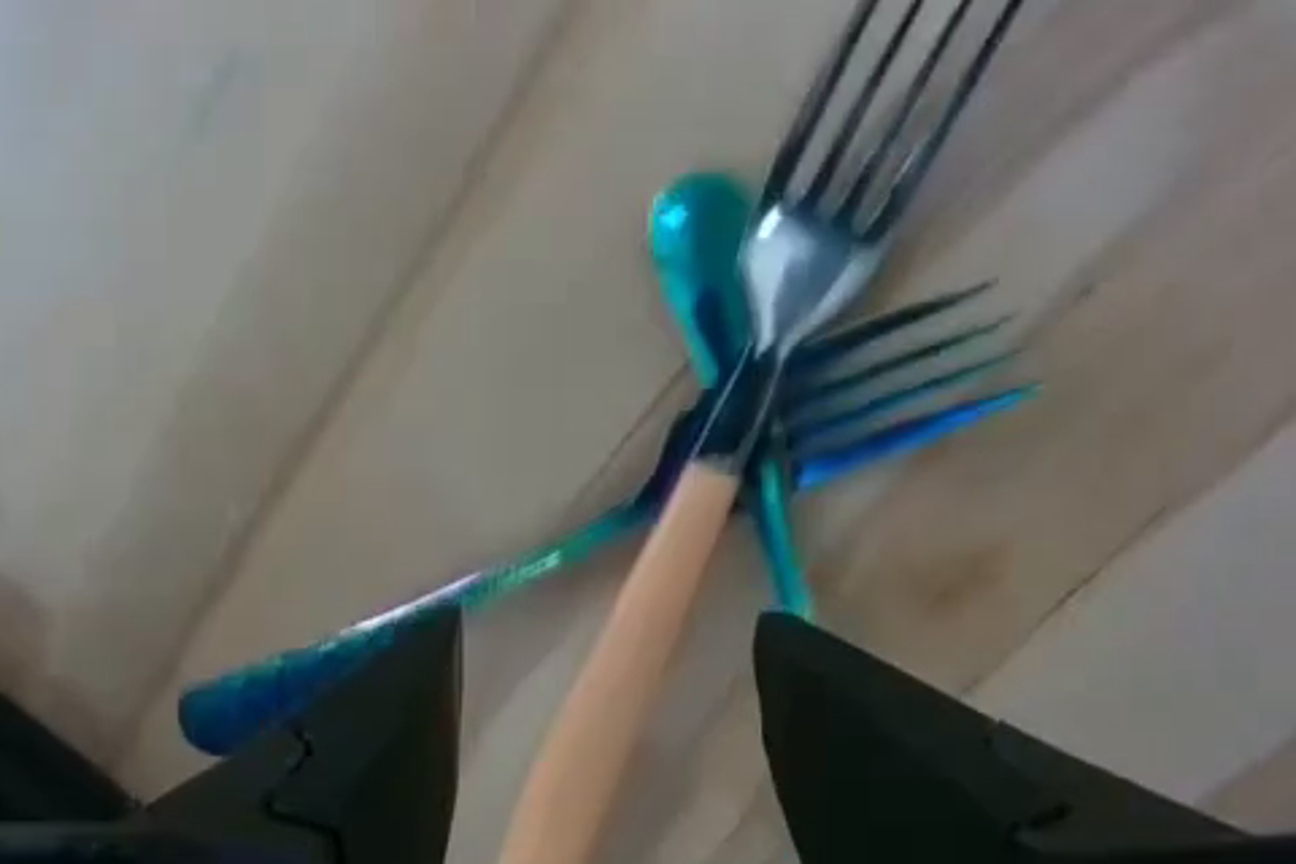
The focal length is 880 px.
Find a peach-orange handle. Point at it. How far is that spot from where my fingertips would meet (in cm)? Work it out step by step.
Where the fingertips would meet: pixel (612, 647), depth: about 11.0 cm
Peach-orange handle: pixel (557, 814), depth: about 18.6 cm
Forward = object depth - fingertip depth = 18.6 - 11.0 = 7.6 cm
Right of the fingertips: about -0.5 cm
Down from the fingertips: about 4.9 cm
Distance = sqrt(forward^2 + right^2 + down^2) = sqrt(7.6^2 + (-0.5)^2 + 4.9^2) = 9.1 cm
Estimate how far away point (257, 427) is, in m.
0.198
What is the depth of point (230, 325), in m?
0.192
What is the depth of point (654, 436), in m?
0.175
